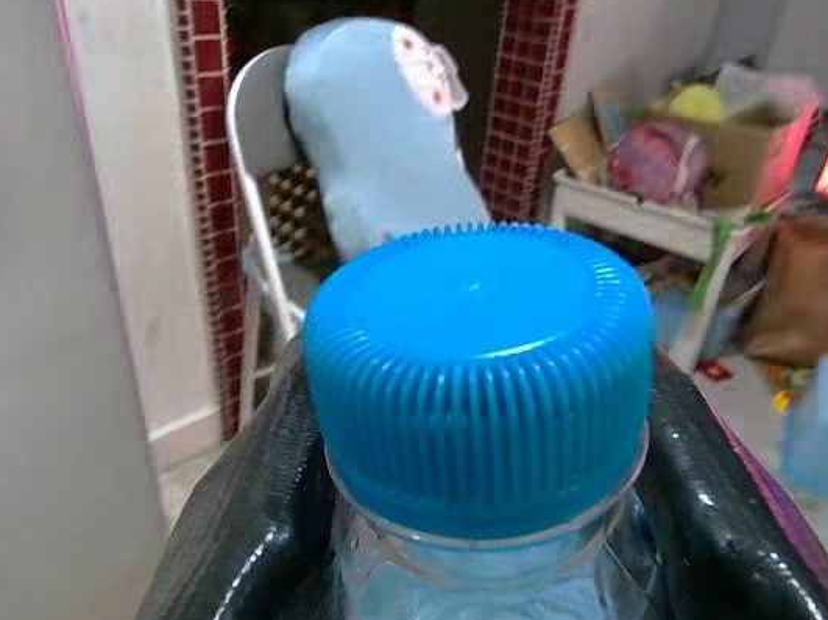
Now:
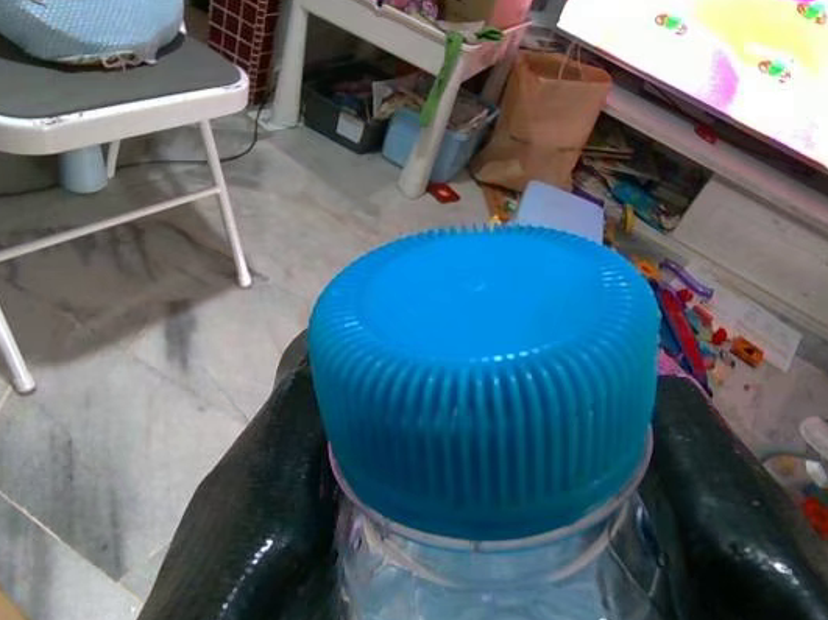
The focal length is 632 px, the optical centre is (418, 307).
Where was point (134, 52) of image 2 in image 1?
hidden
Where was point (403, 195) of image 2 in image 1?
hidden
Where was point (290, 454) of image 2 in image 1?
on the gripper
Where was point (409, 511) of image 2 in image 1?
on the gripper
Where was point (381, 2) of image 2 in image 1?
[640, 200]
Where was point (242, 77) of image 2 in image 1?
hidden
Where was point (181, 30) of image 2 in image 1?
hidden
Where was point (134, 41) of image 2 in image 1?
hidden
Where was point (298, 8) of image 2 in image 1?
[557, 213]
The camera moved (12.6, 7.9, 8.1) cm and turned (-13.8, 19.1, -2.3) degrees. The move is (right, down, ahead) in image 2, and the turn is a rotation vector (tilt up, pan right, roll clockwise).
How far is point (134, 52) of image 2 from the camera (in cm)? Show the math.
Same point in image 1: hidden, so can't triangulate
Estimated depth ≈ 84.2 cm
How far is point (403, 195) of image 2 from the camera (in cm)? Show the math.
Same point in image 1: hidden, so can't triangulate
Estimated depth ≈ 163.2 cm
